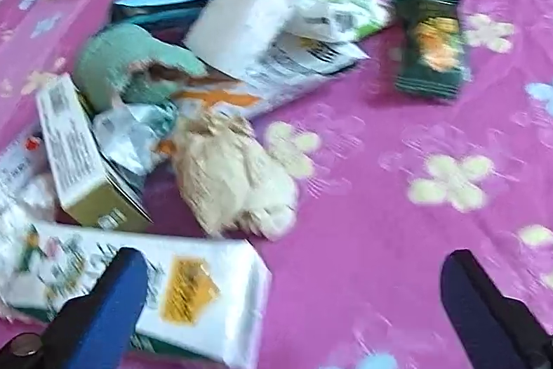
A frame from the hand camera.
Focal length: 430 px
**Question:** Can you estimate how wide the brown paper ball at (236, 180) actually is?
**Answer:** 4.3 cm wide.

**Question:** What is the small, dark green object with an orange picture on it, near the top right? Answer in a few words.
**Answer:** a small sealed packet

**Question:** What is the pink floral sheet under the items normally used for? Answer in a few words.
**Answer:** covering a table

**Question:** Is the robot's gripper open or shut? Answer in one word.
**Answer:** Open

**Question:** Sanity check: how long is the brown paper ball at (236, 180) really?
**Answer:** Around 6.8 cm long.

